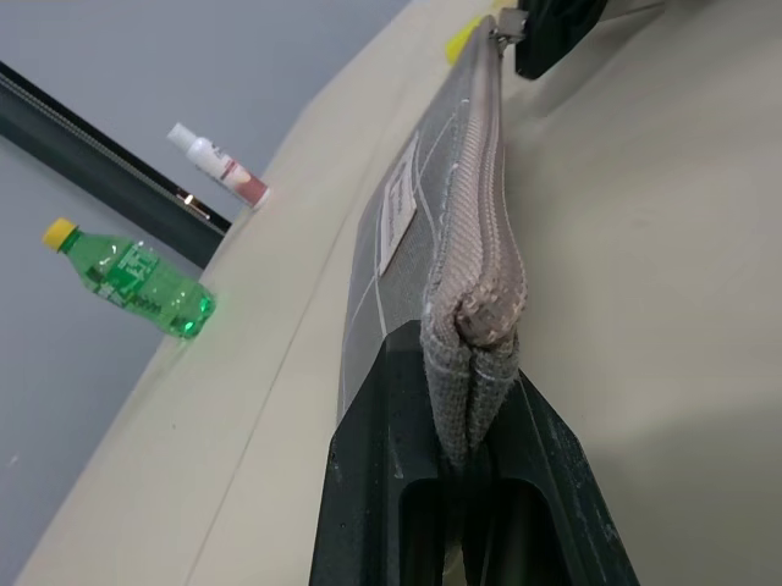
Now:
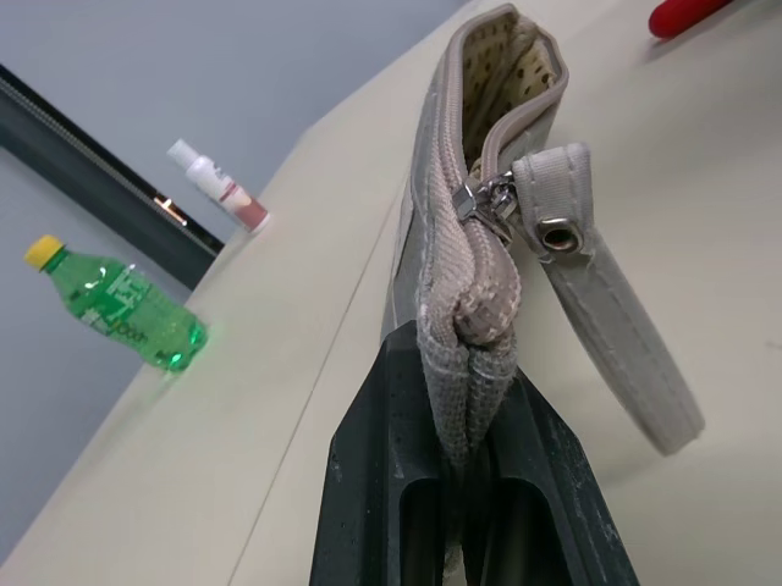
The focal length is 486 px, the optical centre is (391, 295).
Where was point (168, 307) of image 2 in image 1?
[176, 278]
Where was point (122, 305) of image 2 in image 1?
[134, 278]
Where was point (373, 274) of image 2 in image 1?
[356, 226]
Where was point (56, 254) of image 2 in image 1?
[70, 235]
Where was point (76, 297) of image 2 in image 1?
[91, 273]
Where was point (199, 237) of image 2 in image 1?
[208, 220]
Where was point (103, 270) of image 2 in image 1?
[114, 247]
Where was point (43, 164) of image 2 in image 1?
[54, 158]
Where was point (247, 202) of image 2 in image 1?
[247, 178]
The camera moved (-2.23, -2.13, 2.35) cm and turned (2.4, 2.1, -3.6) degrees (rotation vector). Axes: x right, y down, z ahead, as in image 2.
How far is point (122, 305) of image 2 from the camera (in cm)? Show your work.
Same point in image 1: (134, 278)
Lens distortion: small
Corrected for the turn = (134, 278) rotated by (-2.4, -2.1, 3.6) degrees = (112, 281)
Parallax in y = 281 - 305 = -24 px
Pixels from centre = 281 - 295 = -14 px
Depth = (focal length × move down - pixels from centre × move ahead) / parallax = (486 × (-2.13) - (-14) × 2.35) / (-24) = (-1035.18 - (-32.9)) / (-24) = -1002.28 / (-24) = 41.8 cm
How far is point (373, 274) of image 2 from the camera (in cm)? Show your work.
Same point in image 1: (356, 226)
Lens distortion: small
Corrected for the turn = (356, 226) rotated by (-2.4, -2.1, 3.6) degrees = (342, 244)
Parallax in x = 342 - 373 = -31 px
Pixels from centre = 342 - 391 = -49 px
Depth = (focal length × move right - pixels from centre × move ahead) / parallax = (486 × (-2.23) - (-49) × 2.35) / (-31) = (-1083.78 - (-115.15)) / (-31) = -968.63 / (-31) = 31.2 cm
